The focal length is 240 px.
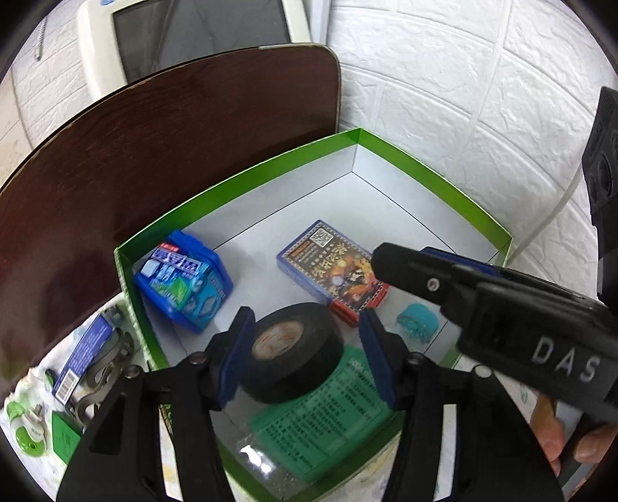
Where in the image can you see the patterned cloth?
(23,390)

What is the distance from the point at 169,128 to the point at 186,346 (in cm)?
16.8

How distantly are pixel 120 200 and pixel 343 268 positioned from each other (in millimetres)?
185

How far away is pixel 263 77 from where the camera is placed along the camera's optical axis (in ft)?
0.473

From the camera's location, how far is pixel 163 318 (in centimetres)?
15.5

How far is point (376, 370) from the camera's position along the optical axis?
0.274ft

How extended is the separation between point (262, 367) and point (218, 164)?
155mm

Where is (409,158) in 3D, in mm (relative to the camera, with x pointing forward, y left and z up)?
(217, -103, 98)

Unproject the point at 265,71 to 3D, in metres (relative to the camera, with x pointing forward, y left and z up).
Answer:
(0.141, 0.035, 0.140)

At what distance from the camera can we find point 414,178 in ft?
0.746

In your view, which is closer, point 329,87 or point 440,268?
point 440,268

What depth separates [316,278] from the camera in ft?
0.616

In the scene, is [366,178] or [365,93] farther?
[366,178]

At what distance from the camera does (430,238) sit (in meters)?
0.242

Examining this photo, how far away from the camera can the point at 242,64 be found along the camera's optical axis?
126mm

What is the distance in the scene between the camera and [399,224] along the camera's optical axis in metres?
0.252

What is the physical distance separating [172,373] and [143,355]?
0.454 feet

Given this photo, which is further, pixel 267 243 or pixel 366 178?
pixel 366 178
